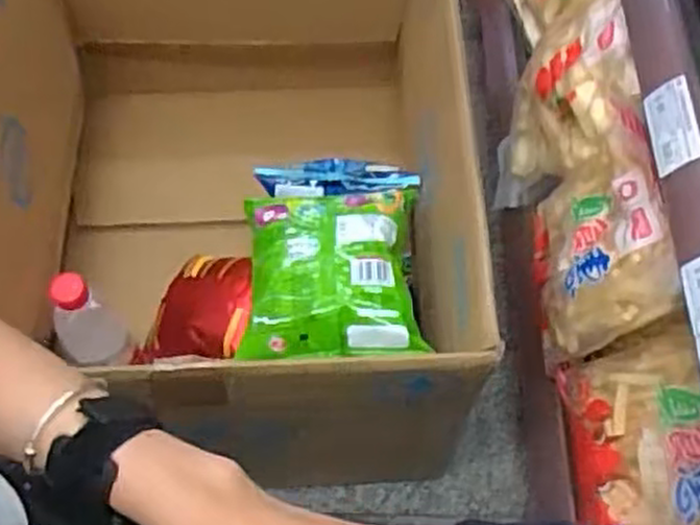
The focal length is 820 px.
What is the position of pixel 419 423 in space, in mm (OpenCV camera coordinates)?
(55, 127, 649)

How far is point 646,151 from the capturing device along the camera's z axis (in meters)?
0.67

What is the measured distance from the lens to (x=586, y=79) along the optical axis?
783 millimetres

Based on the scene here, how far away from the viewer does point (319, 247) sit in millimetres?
709

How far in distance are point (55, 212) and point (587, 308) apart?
0.67 metres

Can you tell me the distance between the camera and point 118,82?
3.839ft

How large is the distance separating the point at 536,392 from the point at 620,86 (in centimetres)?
37.7

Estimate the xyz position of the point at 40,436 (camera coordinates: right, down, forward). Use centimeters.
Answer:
(-14.5, 8.2, 38.1)

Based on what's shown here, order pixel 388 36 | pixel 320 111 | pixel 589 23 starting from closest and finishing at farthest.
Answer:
pixel 589 23
pixel 388 36
pixel 320 111

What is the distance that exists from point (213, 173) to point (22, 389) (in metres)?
0.70

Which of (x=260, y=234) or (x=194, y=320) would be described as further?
(x=194, y=320)

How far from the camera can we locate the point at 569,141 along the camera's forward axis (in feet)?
2.69

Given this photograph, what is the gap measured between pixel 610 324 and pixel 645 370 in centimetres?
4.8

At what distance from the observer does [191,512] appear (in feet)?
1.19

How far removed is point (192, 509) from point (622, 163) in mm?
489

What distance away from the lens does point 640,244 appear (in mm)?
673

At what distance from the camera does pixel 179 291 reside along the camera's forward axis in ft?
2.95

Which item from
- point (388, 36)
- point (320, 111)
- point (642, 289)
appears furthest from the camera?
point (320, 111)

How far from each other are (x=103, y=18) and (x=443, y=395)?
26.62 inches

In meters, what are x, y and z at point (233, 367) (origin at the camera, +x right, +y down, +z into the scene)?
(-0.083, 0.075, 0.581)

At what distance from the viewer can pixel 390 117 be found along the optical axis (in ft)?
3.71

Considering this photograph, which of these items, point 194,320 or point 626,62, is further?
point 194,320

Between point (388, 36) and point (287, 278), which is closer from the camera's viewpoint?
point (287, 278)
